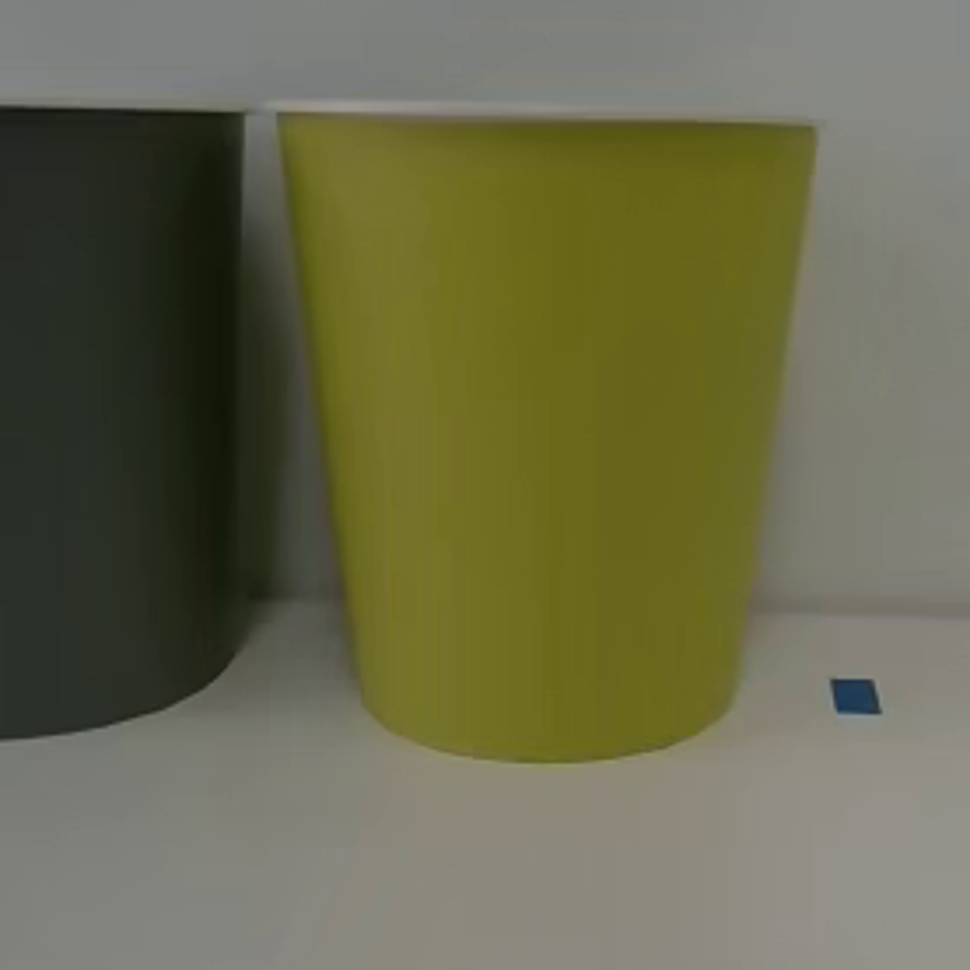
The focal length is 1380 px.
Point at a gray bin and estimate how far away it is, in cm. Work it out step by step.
Pixel: (15, 414)
Endpoints: (35, 110), (35, 737)
Size in the image = 737 - 110 = 627 px
Actual size ~ 22.8 cm
Distance = focal length * actual size / size in the image = 1380 * 22.8 / 627 = 50.2 cm
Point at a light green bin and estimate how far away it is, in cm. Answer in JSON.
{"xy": [548, 435], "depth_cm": 45.9}
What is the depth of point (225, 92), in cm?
59.6
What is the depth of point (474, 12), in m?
0.583
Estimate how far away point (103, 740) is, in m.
0.521
